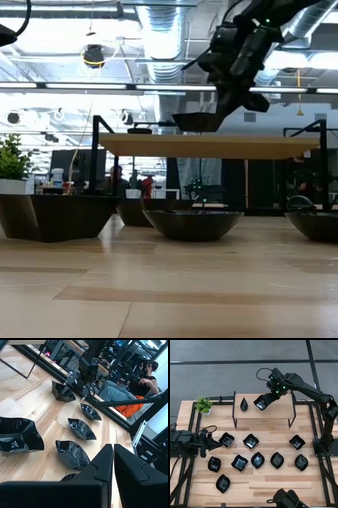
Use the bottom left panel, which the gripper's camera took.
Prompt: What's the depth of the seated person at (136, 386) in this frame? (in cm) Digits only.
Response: 220.9

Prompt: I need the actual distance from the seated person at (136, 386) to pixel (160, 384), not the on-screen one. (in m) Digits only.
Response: 1.644

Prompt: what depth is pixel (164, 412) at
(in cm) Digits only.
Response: 343.2

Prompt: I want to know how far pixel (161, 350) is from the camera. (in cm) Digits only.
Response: 329.2

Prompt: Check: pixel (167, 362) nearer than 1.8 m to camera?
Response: No

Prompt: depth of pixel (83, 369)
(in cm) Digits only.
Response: 66.7

